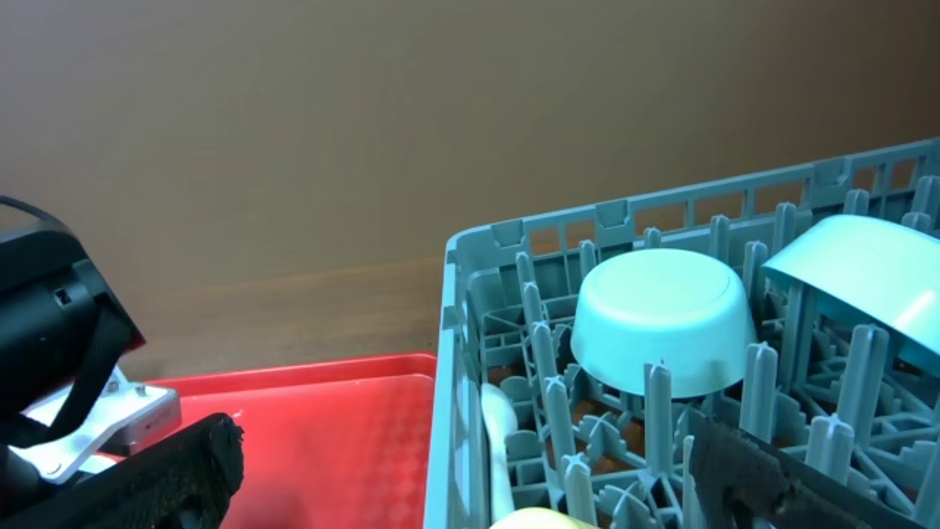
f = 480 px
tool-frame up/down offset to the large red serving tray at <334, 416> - 20.8 cm down
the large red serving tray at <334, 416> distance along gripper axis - 23.3 cm
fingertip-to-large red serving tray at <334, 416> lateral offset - 11.0 cm left
